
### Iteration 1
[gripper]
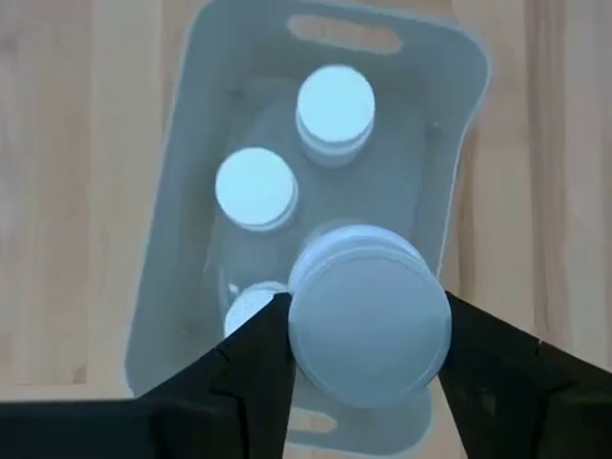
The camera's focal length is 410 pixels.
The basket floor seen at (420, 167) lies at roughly twenty-six centimetres from the camera.
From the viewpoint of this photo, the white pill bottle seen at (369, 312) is nine centimetres away.

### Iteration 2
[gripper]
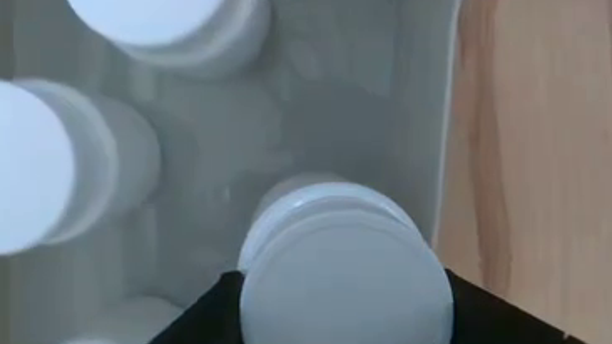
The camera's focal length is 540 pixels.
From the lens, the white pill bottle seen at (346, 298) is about nine centimetres away.
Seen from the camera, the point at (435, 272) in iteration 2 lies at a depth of nine centimetres.
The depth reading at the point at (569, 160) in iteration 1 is twenty-six centimetres.
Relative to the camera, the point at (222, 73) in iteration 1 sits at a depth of twenty-two centimetres.
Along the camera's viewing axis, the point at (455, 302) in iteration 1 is nine centimetres out.
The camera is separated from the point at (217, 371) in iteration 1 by seven centimetres.
